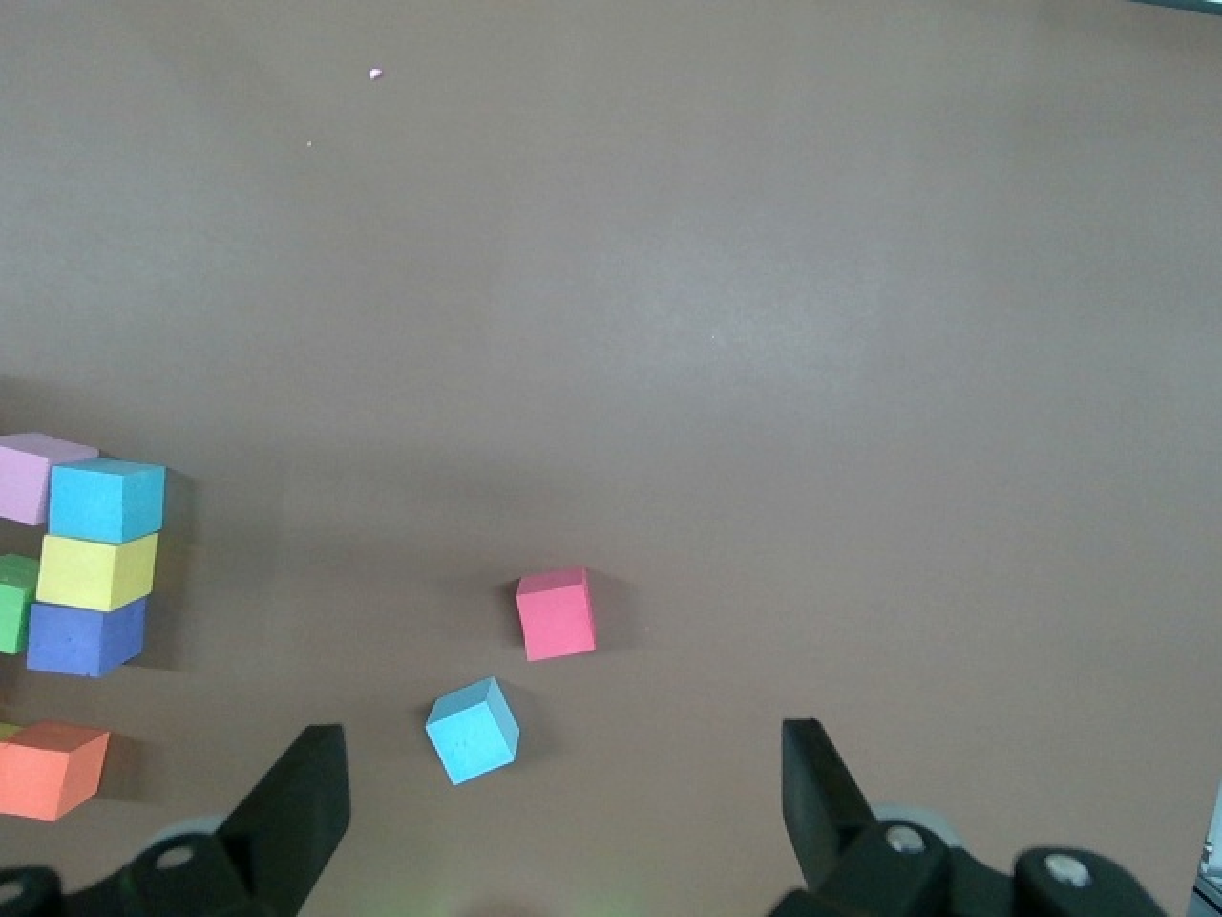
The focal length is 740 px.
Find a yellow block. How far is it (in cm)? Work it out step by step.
Location: (83, 574)
Edge pixels: (96, 542), (98, 609)
Size in pixels = sqrt((98 - 96)**2 + (609 - 542)**2) = 67 px
Physical size ~ 5.7 cm
Distance from the camera = focal length * physical size / size in pixels = 740 * 5.7 / 67 = 63.0 cm
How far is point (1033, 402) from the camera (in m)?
0.672
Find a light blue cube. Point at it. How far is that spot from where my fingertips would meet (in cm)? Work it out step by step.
Where the fingertips would meet: at (566, 730), depth ~ 16.4 cm
Light blue cube: at (472, 726), depth ~ 63.7 cm
Forward = object depth - fingertip depth = 63.7 - 16.4 = 47.3 cm
Right of the fingertips ~ -11.3 cm
Down from the fingertips ~ 17.0 cm
Straight-line distance = sqrt(forward**2 + right**2 + down**2) = sqrt(47.3**2 + (-11.3)**2 + 17.0**2) = 51.5 cm
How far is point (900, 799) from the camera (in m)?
0.718
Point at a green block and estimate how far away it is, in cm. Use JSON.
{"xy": [20, 572], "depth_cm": 63.5}
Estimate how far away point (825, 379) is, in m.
0.667
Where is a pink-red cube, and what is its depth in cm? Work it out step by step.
Location: (554, 600)
Edge pixels: (521, 619), (591, 608)
Size in pixels = sqrt((591 - 521)**2 + (619 - 608)**2) = 71 px
Physical size ~ 6.0 cm
Distance from the camera = focal length * physical size / size in pixels = 740 * 6.0 / 71 = 62.5 cm
